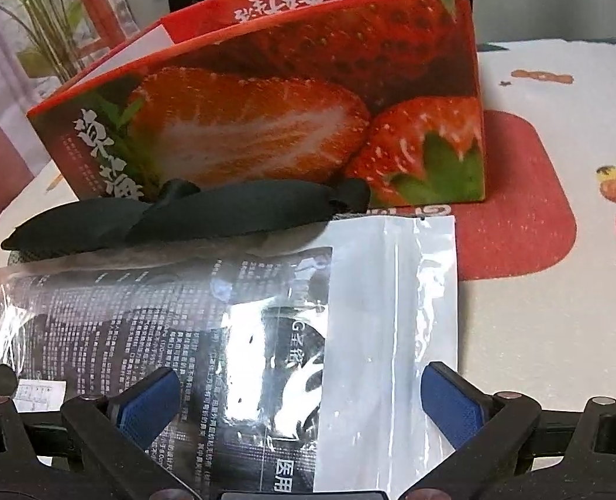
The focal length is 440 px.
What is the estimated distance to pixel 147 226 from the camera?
0.220 meters

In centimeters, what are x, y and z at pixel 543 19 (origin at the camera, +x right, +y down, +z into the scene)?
(60.5, -60.2, 89.2)

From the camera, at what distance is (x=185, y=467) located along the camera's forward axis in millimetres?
150

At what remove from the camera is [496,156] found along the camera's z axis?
0.272 meters

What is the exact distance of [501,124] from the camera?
0.297 meters

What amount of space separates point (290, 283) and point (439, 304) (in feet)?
0.199

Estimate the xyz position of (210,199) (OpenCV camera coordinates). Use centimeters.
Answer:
(-4.9, -2.6, 21.7)

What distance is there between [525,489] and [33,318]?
245mm

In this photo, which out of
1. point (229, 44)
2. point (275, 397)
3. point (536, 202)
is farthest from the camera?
point (536, 202)

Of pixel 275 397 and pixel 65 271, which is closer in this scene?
pixel 275 397

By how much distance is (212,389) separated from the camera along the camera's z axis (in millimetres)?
162

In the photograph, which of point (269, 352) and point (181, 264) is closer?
point (269, 352)

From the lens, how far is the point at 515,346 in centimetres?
17.1

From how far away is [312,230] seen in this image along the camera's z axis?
0.629ft

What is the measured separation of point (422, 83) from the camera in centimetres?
20.0

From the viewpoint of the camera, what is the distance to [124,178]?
292 millimetres

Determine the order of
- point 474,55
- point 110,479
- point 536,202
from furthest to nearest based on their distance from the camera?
point 536,202 > point 474,55 > point 110,479

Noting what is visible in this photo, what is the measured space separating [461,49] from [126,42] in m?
0.334

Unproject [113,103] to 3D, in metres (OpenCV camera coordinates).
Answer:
(-0.122, -0.094, 0.247)

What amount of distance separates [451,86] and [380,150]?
0.055 m

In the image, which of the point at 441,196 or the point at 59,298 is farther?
the point at 441,196

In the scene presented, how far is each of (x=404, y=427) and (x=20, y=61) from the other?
2.304ft

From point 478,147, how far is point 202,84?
0.155m
